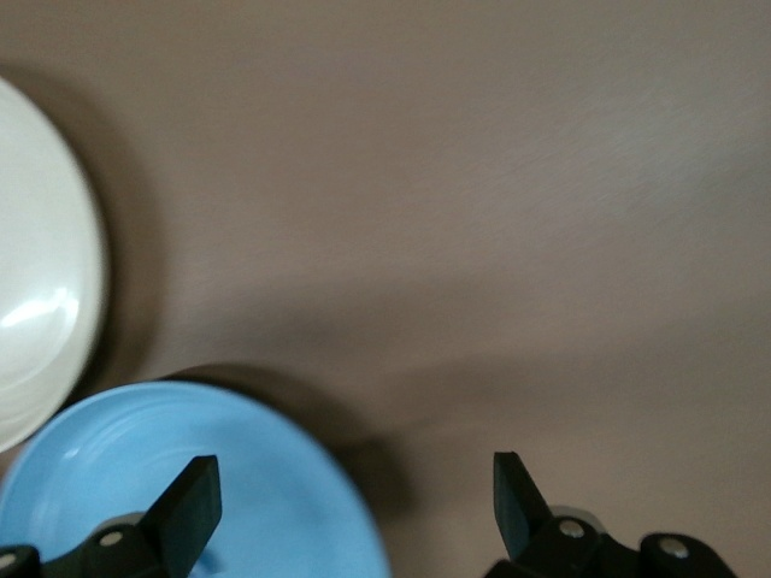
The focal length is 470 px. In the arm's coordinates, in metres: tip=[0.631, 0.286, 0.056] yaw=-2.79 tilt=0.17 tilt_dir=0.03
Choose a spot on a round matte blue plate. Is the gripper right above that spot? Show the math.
Round matte blue plate: at (105, 458)
Going straight down, the gripper lands at: (386, 405)
Error right in the picture ≈ -0.144 m
Error up in the picture ≈ -0.029 m
Picture right, in the arm's axes = (cos(yaw), sin(yaw)) = (cos(-2.79), sin(-2.79)) = (-0.939, -0.344)
Picture up, in the arm's axes = (-sin(yaw), cos(yaw)) = (0.344, -0.939)
Move = error right × picture right + error up × picture up = -0.144 × (-0.939, -0.344) + (-0.029) × (0.344, -0.939) = (0.125, 0.077) m
Target = tip + move = (0.631, 0.286) + (0.125, 0.077) = (0.756, 0.363) m
Distance to move = √(0.125² + 0.077²) = 0.147 m
Lined up (within 0.02 m)? 0.147 ≥ 0.02, so no
